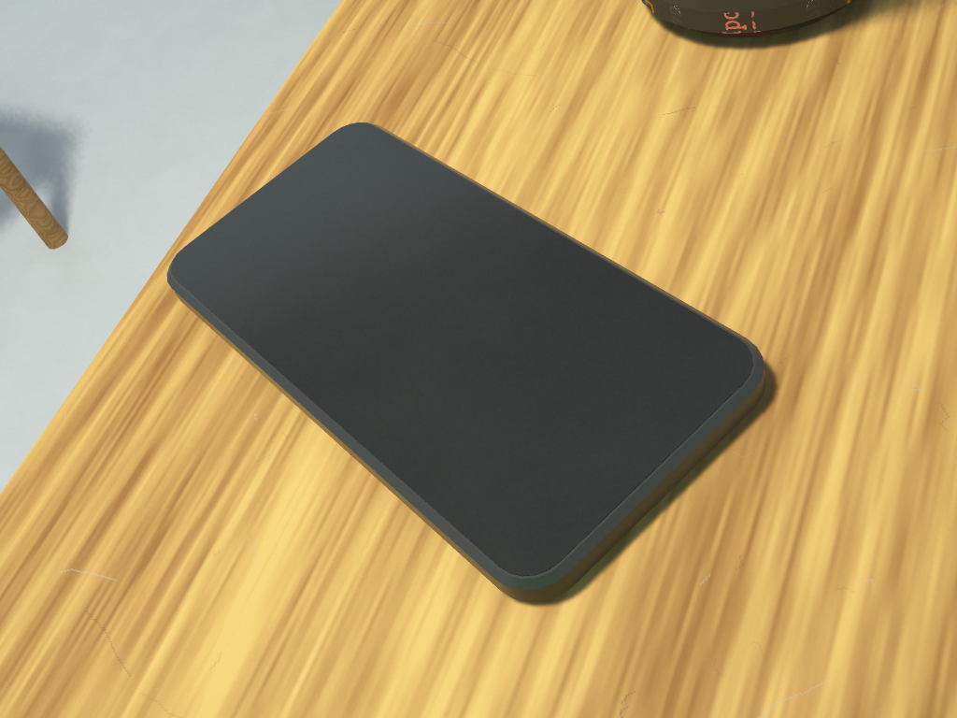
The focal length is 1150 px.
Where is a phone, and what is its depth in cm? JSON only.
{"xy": [469, 353], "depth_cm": 25.0}
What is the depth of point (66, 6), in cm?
178.8
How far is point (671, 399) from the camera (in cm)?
22.8
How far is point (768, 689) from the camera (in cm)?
19.5
